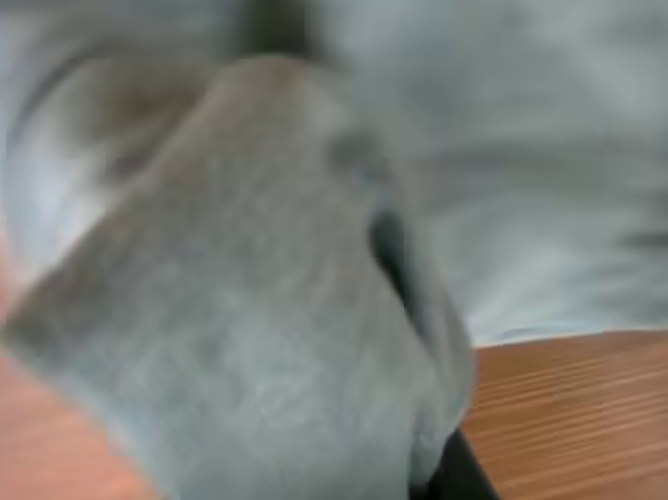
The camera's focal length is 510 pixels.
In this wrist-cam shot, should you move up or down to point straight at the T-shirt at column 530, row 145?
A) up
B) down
A) up
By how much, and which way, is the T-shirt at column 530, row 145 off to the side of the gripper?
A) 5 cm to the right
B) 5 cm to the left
A) 5 cm to the right
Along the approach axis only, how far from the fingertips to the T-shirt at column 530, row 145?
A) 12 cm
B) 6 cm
A) 12 cm
